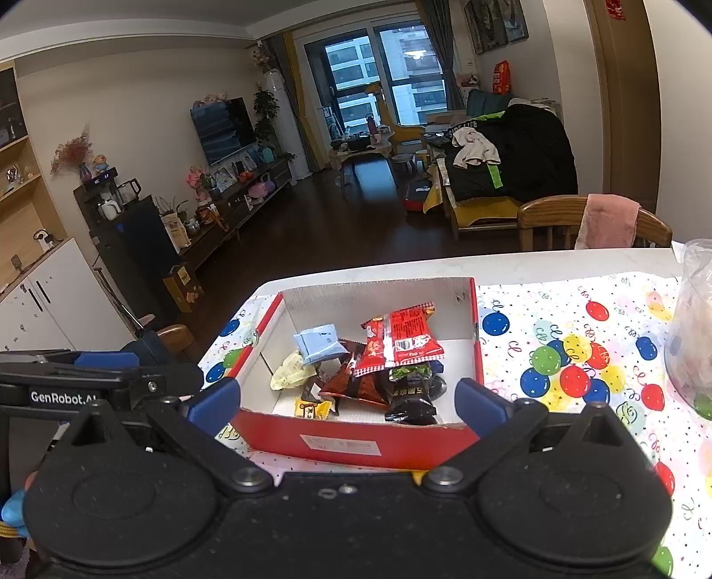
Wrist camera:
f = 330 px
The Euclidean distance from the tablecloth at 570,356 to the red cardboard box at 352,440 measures 0.313 meters.
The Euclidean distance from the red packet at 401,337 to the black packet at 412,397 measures 0.070 meters.
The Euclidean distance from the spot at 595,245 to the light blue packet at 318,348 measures 0.760 meters.
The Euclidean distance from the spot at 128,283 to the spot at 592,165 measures 3.325 meters.
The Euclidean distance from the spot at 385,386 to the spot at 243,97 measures 4.581 meters.
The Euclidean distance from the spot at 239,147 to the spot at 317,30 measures 2.246 meters.
